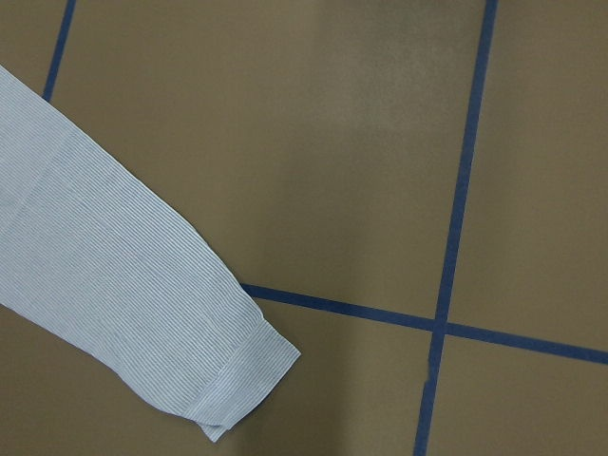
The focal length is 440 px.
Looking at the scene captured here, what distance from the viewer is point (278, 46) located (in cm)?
40.6

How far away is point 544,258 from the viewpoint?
356 mm

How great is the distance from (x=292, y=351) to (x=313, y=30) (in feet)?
0.942

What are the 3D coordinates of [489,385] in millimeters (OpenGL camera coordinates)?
(148, -127, -352)

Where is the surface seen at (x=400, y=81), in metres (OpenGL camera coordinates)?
(0.084, 0.128, -0.387)

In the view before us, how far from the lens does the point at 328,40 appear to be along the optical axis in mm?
400

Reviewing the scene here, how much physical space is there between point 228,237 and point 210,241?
0.056ft

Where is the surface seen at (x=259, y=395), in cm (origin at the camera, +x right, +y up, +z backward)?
(-3.8, -14.3, -37.1)

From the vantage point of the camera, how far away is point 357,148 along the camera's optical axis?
386mm

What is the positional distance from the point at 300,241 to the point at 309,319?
6.7 cm

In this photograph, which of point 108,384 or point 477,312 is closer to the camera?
point 477,312

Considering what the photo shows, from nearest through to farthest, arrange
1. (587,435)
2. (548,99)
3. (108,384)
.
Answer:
1. (587,435)
2. (548,99)
3. (108,384)

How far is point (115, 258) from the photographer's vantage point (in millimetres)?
404

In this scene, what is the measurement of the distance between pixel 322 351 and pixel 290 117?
20.8 centimetres

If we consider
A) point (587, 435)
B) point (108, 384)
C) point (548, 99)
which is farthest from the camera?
point (108, 384)

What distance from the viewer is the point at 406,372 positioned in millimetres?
361

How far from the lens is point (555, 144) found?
36.4 centimetres

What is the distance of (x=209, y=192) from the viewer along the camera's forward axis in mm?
399

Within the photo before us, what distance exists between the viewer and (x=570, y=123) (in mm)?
364

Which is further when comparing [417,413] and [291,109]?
[291,109]

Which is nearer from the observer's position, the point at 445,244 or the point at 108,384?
the point at 445,244

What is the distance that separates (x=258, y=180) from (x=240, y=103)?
0.076 m

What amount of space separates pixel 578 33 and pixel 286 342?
36.1 centimetres
